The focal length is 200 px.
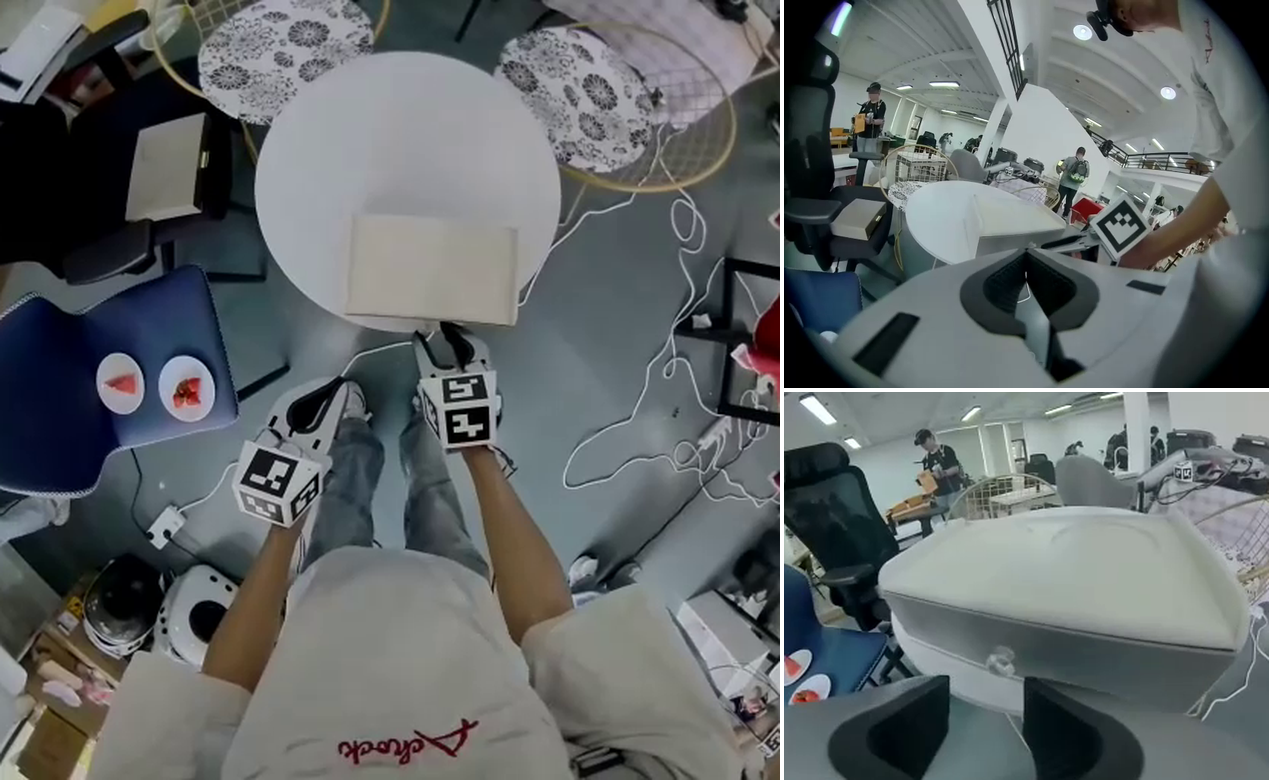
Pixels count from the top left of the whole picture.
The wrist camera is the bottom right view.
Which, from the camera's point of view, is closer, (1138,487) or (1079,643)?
(1079,643)

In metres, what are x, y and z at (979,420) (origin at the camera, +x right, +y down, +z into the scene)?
(-1.153, -4.702, 4.712)

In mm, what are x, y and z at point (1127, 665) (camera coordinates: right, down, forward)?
(52, 40, 98)

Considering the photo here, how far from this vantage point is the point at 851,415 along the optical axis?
2.205 metres

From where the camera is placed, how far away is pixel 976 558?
140 mm

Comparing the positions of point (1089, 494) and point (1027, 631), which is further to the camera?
point (1089, 494)

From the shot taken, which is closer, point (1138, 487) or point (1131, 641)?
point (1131, 641)

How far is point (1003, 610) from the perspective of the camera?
10.8cm

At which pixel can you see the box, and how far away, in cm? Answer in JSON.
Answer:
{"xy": [1097, 576], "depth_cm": 11.8}

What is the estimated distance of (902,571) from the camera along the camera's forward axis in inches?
5.39

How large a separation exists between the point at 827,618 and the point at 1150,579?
282.2cm

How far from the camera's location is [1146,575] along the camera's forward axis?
0.116 metres

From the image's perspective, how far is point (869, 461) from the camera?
4.042m

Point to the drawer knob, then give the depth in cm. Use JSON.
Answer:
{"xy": [999, 664], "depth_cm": 11.6}

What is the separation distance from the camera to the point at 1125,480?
2.396 metres

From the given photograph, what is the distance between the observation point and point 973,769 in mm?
729

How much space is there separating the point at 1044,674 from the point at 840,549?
988 millimetres

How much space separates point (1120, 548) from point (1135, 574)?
25 millimetres

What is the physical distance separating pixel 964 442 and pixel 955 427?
503 mm
